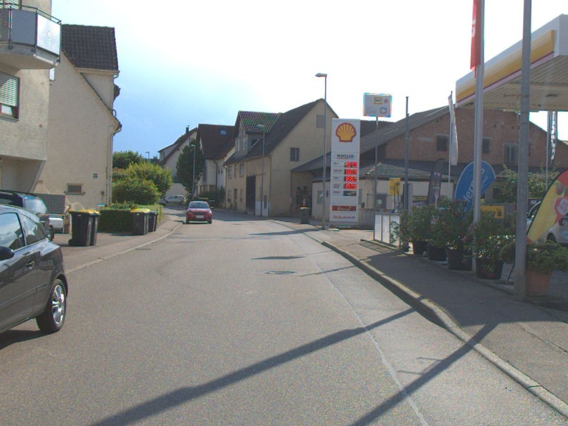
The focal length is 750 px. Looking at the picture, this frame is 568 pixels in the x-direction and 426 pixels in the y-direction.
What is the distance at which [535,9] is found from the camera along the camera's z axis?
36.1ft

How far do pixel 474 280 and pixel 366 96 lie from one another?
1501cm

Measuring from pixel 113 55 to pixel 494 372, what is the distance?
35.5 meters

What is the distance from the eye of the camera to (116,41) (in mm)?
40371

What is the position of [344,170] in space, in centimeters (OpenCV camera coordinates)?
(363, -242, 4482)

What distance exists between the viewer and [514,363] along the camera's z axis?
7186 mm

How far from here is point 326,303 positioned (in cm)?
1170

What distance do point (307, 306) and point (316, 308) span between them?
0.55 feet

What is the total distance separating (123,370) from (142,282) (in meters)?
7.59

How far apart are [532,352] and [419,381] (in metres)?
1.70

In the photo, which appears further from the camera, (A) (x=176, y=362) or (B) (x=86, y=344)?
(B) (x=86, y=344)

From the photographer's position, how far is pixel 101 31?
134 ft

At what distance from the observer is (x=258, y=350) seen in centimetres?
798

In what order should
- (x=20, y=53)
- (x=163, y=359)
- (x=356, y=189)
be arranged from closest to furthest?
(x=163, y=359) < (x=20, y=53) < (x=356, y=189)

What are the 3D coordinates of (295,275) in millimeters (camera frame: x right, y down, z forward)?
(249, 1260, 15947)

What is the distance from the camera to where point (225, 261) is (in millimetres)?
19555

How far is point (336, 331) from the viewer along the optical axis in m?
9.16

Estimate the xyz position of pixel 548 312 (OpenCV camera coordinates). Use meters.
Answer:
(3.48, 1.25, 9.85)

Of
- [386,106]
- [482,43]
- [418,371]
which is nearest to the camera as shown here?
[418,371]

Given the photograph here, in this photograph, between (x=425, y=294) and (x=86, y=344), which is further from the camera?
(x=425, y=294)

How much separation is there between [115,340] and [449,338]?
3770mm

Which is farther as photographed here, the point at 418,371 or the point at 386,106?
the point at 386,106

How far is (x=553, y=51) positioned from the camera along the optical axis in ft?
55.6
